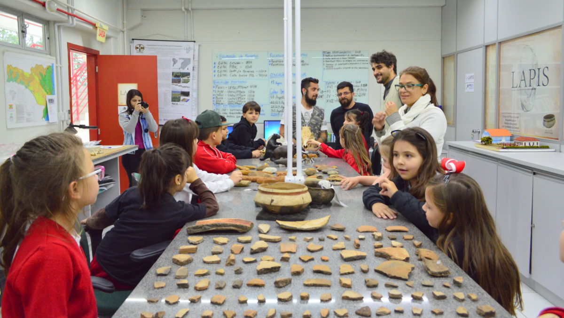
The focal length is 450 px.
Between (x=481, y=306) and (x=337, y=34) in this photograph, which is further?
(x=337, y=34)

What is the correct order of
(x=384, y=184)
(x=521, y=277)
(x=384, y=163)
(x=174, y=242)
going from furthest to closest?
(x=521, y=277), (x=384, y=163), (x=384, y=184), (x=174, y=242)

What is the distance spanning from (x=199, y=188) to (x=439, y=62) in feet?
18.4

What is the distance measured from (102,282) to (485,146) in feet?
10.4

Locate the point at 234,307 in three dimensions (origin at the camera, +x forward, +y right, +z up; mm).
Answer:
(1013, -107, -331)

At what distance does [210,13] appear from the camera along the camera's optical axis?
6652mm

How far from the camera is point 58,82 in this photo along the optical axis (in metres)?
4.97

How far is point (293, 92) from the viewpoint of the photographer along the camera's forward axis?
591 cm

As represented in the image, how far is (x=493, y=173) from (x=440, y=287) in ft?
8.49

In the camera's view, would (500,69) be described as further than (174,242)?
Yes

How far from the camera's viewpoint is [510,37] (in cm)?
454

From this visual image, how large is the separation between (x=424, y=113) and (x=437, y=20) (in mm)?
4620

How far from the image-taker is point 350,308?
100 centimetres

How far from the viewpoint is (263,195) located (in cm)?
175

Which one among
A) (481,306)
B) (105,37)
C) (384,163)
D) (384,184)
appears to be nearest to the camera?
(481,306)

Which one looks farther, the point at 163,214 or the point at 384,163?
the point at 384,163

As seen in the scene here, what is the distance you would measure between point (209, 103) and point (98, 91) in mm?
1550

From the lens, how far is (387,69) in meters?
3.68

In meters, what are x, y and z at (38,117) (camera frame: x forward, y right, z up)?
(4.62, -2.48, 0.42)

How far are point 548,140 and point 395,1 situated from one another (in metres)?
3.52

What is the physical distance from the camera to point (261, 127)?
669 cm

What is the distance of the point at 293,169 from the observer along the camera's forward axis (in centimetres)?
285

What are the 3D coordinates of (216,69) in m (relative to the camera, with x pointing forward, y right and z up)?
(6.68, -0.96, 1.32)
